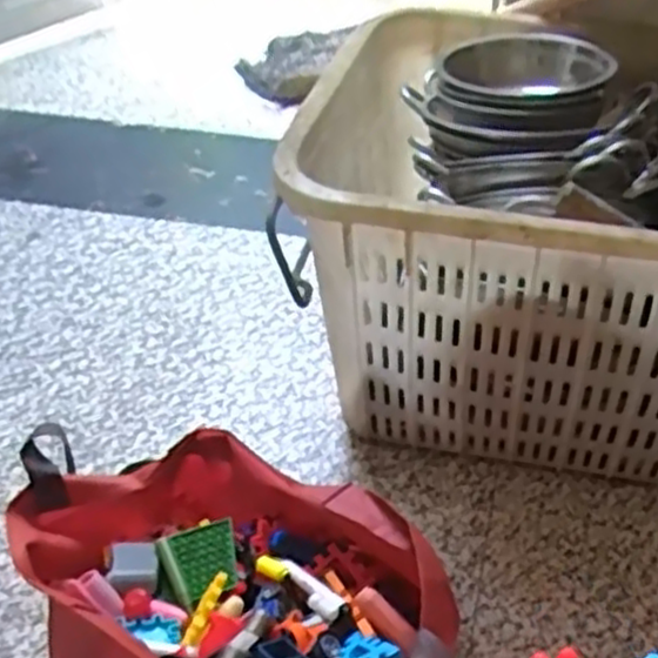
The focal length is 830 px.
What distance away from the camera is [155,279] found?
1.363m

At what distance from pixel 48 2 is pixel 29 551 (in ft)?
6.302

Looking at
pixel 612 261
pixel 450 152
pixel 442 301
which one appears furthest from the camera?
pixel 450 152

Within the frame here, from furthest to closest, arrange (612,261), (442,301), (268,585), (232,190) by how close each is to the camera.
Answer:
(232,190) > (442,301) > (612,261) > (268,585)

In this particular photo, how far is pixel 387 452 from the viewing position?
103.4 cm

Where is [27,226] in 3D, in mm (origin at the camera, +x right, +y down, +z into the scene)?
(-502, -166, 1522)

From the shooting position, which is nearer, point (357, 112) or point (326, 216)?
point (326, 216)

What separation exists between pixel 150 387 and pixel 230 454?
1.392 feet

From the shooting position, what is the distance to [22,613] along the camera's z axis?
0.908m

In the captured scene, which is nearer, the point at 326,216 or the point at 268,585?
the point at 268,585

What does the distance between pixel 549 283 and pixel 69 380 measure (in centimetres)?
70.7

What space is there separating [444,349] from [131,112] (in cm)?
123.9

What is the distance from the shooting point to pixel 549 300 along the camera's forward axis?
78.7cm

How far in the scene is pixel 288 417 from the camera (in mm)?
1108

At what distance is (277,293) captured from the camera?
4.288 ft

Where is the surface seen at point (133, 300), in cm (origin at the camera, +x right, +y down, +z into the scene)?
(-29.0, -3.8, 132.2)

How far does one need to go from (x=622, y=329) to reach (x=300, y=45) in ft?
4.568

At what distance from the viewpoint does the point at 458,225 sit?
0.753m

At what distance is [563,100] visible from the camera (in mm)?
939

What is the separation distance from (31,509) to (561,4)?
83.2cm

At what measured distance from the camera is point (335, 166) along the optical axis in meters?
0.993

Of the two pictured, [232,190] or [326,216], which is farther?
[232,190]

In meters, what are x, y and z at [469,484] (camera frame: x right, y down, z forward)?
(0.171, 0.190, 0.987)
